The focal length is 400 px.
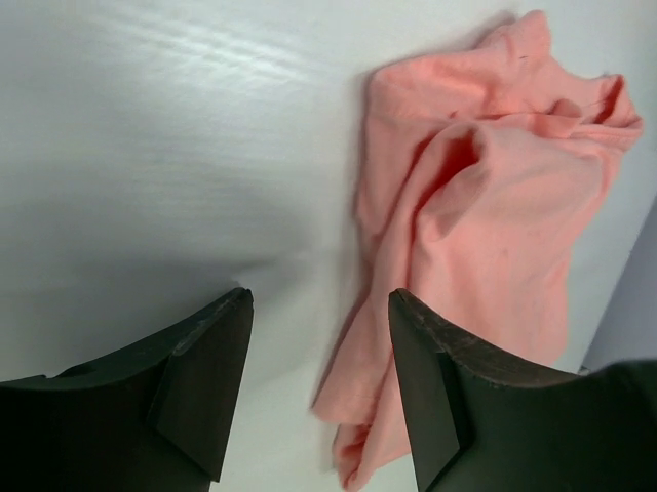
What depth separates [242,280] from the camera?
14.7 centimetres

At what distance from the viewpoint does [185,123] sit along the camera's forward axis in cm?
11.4

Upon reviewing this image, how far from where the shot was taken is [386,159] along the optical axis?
0.157 metres

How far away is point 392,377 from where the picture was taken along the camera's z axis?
0.191 m

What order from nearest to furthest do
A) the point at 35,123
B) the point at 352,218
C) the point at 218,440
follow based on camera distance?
the point at 35,123, the point at 218,440, the point at 352,218

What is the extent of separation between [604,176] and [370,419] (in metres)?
0.223

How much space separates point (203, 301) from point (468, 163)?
4.44 inches

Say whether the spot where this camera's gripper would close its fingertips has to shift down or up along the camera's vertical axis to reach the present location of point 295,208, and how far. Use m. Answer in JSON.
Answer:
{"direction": "up", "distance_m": 0.032}

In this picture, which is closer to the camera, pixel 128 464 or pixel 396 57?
pixel 128 464

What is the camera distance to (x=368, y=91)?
0.153 metres

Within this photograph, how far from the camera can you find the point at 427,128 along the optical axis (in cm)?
15.5

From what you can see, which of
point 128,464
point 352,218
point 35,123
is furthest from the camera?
point 352,218

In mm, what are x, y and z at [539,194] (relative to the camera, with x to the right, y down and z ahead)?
(104, -29, 199)

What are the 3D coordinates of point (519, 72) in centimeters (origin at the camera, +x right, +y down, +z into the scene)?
(9.0, -8.6, 18.9)

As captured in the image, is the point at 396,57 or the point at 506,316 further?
the point at 506,316

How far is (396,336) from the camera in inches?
5.04

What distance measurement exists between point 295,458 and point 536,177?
0.606ft

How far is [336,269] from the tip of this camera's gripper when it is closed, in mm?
30

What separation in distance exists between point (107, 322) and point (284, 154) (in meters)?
0.078

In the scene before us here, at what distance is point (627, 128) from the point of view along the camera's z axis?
0.949ft

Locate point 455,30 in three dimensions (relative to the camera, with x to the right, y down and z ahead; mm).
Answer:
(53, -96, 171)

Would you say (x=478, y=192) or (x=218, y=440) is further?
(x=478, y=192)

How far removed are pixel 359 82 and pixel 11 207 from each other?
11.5 cm

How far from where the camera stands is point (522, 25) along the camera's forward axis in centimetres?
18.1

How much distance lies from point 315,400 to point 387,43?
16.5 centimetres

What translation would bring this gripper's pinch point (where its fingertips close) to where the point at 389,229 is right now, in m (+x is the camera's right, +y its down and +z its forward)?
(0.030, -0.026, 0.016)

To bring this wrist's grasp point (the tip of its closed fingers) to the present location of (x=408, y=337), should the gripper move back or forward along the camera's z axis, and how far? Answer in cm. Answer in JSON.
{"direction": "back", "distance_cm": 4.1}
